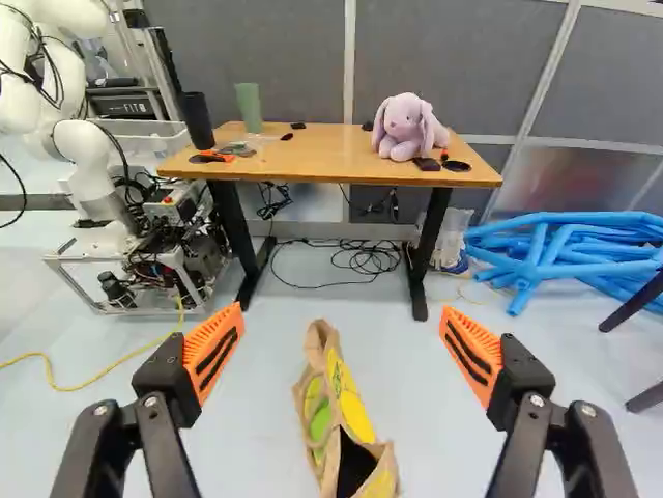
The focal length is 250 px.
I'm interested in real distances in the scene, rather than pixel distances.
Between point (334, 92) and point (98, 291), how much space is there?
1588 millimetres

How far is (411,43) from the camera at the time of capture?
1.019 metres

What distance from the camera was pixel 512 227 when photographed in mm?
1451

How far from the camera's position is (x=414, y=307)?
1217 millimetres

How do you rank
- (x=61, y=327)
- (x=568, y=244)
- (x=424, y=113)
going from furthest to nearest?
(x=568, y=244), (x=61, y=327), (x=424, y=113)

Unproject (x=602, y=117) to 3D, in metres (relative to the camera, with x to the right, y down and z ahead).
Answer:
(1.262, -0.679, 1.156)

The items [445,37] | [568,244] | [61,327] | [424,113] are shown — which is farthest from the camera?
[568,244]

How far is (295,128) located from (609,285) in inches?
71.03

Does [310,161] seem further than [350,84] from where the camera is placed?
No

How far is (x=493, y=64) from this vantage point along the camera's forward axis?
106.0cm

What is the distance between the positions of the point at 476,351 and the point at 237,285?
137.2cm

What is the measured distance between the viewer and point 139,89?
8.868 feet

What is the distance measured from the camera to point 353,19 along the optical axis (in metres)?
0.984

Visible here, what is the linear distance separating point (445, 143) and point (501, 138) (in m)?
0.557

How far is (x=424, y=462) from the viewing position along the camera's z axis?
0.788 meters

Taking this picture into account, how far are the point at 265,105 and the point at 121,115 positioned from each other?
9.409ft

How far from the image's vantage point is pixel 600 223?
138.8 centimetres

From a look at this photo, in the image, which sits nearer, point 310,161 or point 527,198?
point 310,161

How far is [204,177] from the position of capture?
0.757 metres

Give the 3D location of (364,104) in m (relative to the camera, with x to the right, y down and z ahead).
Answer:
(0.108, -0.722, 1.163)

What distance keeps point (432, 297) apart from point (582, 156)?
108.1 centimetres

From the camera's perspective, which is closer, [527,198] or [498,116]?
[498,116]

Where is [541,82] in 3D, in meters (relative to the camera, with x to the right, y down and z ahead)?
(0.894, -0.786, 1.084)
